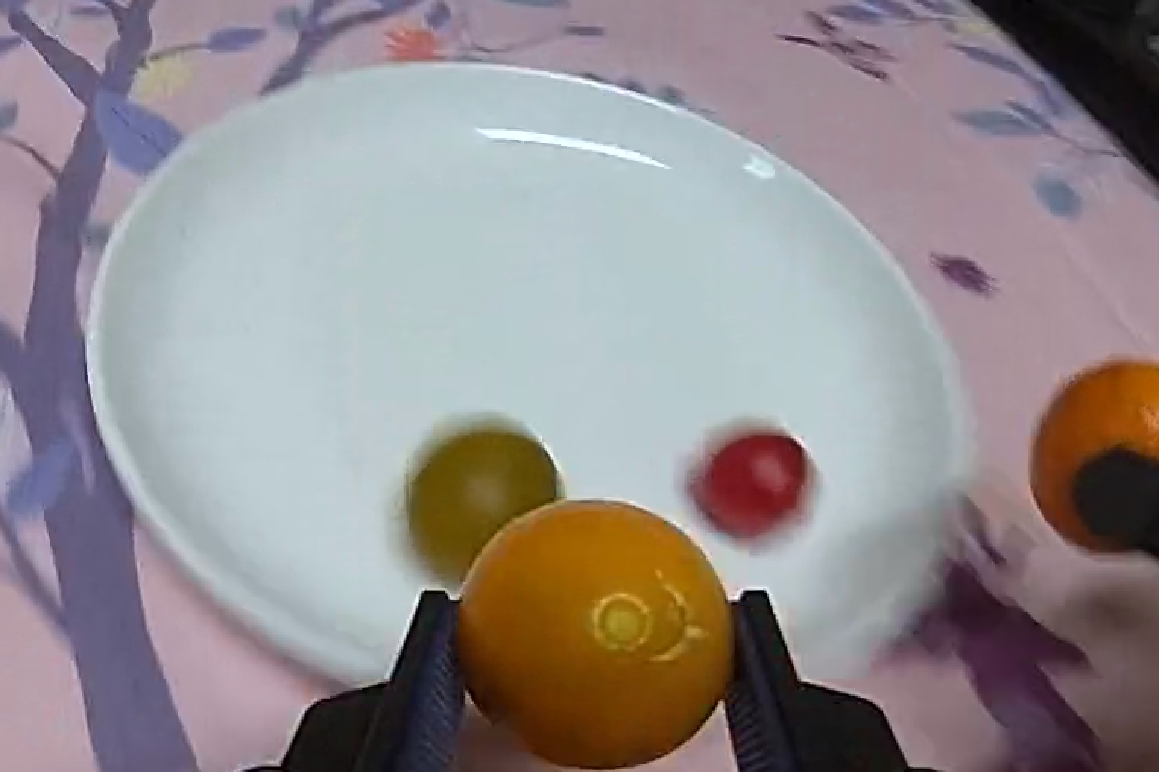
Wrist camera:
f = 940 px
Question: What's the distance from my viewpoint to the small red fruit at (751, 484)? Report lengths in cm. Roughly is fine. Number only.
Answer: 24

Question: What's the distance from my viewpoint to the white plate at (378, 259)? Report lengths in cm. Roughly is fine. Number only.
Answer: 29

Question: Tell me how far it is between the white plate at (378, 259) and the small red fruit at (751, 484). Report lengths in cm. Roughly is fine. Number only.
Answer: 14

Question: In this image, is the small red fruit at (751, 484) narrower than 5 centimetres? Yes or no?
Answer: Yes

